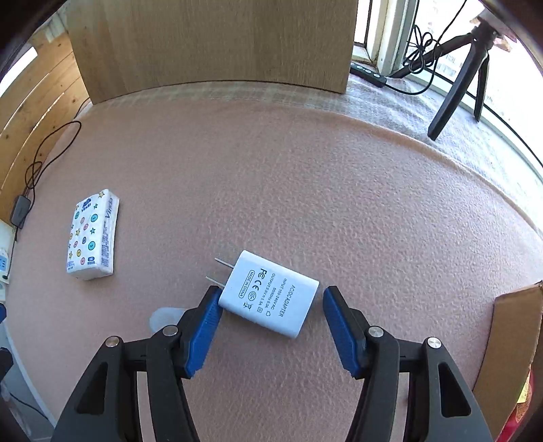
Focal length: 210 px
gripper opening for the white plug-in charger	47 mm.
